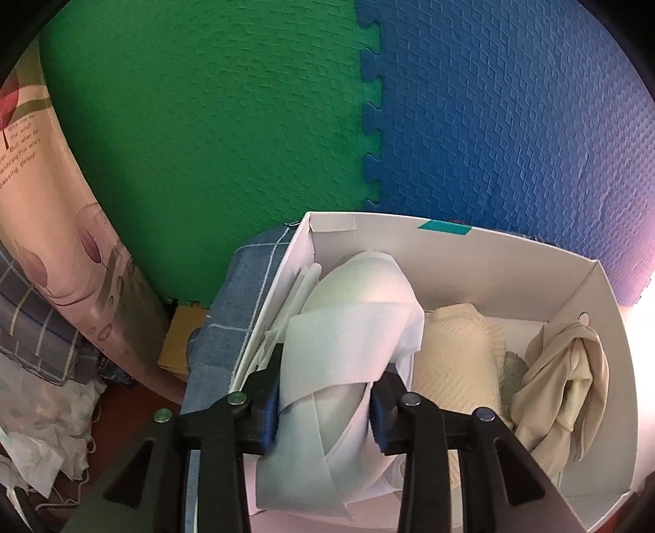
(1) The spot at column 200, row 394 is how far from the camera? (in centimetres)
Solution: It's about 20.8cm away.
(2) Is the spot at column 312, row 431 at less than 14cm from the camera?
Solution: Yes.
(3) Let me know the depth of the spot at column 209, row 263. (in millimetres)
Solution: It's 474mm away.
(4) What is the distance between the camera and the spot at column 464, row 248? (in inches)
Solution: I'd estimate 6.9in.
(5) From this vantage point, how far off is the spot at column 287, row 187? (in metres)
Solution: It's 0.337m away.
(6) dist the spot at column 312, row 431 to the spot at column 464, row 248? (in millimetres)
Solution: I get 170mm.
